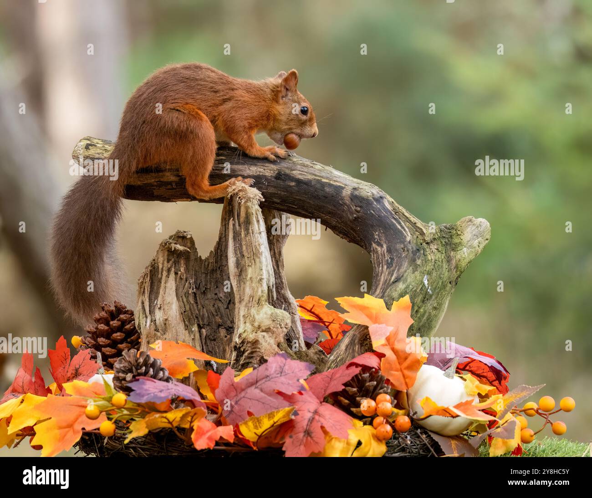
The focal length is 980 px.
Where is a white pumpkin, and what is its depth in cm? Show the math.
Pixel: (440, 397)
Edges: (422, 365), (456, 434)
Apparent size = √((456 − 422)² + (434 − 365)²) = 77 px
Actual size ≈ 6.4 cm
Depth = focal length × actual size / apparent size = 980 × 6.4 / 77 = 81.5 cm
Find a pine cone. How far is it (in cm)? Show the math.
Pixel: (111, 333)
Edges: (95, 359), (126, 306)
Apparent size = √((126 − 95)² + (359 − 306)²) = 61 px
Actual size ≈ 5.8 cm
Depth = focal length × actual size / apparent size = 980 × 5.8 / 61 = 93.2 cm
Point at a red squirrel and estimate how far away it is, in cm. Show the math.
Pixel: (167, 136)
Edges: (53, 269), (295, 70)
Apparent size = √((295 − 53)² + (269 − 70)²) = 313 px
Actual size ≈ 33.6 cm
Depth = focal length × actual size / apparent size = 980 × 33.6 / 313 = 105.2 cm
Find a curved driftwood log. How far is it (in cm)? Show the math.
Pixel: (351, 220)
Edges: (88, 137), (461, 274)
Apparent size = √((461 − 88)² + (274 − 137)²) = 397 px
Actual size ≈ 39.2 cm
Depth = focal length × actual size / apparent size = 980 × 39.2 / 397 = 96.8 cm
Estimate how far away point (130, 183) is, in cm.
103.5
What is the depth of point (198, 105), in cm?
103.2
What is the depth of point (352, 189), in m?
0.975
